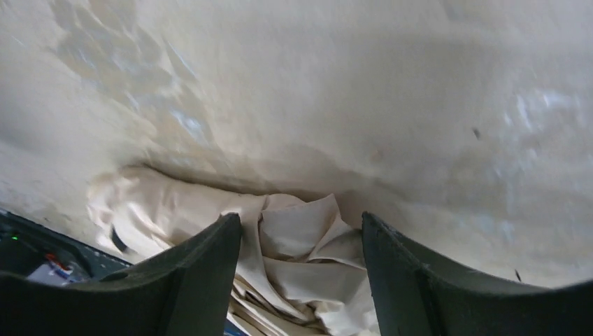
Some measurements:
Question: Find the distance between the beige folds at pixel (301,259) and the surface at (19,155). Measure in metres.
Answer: about 0.310 m

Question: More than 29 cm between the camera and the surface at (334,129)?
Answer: no

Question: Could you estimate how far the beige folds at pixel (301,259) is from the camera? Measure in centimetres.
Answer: about 15.1 cm

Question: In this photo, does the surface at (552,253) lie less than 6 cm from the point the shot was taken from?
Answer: no

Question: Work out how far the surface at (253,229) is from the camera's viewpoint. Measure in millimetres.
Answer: about 148 mm

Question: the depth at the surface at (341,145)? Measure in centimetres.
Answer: about 14.2 cm

